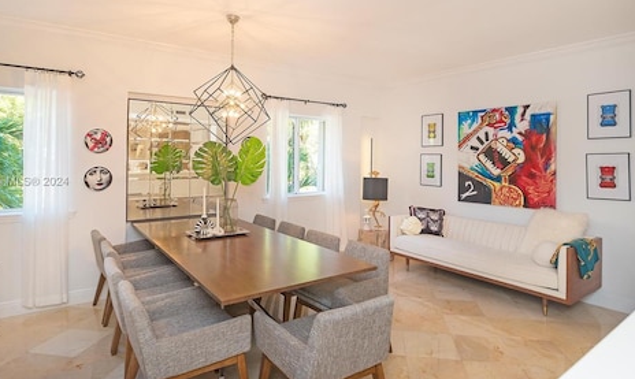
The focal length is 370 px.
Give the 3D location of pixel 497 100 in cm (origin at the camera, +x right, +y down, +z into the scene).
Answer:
(218, -108, 437)

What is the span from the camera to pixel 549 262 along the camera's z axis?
132 inches

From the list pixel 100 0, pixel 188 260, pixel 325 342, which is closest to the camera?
pixel 325 342

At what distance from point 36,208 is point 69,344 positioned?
4.28ft

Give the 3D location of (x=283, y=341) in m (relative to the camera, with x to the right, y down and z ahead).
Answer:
(-0.16, 0.73, 1.82)

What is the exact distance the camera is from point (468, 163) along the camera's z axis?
15.4 feet

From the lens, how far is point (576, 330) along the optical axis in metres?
3.10

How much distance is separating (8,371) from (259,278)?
1.91m

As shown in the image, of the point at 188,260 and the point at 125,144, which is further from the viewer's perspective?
the point at 125,144

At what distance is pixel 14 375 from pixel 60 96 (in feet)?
7.65

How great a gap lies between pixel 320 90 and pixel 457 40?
2077 mm

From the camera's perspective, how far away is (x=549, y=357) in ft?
8.74

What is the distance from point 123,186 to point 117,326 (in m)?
1.61

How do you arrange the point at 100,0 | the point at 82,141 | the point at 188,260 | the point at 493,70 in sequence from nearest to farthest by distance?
the point at 188,260 < the point at 100,0 < the point at 82,141 < the point at 493,70

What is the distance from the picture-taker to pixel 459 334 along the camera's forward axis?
3025 mm

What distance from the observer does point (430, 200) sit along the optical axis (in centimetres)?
521

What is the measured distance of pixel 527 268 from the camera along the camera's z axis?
3458 millimetres

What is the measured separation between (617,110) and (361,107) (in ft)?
10.3

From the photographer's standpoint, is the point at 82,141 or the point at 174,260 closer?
the point at 174,260

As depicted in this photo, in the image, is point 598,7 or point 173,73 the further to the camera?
point 173,73

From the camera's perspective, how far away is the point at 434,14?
9.76ft

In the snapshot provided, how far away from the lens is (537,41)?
11.9 ft

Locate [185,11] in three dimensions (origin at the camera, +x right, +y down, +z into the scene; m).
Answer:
(-1.08, -1.46, 3.06)
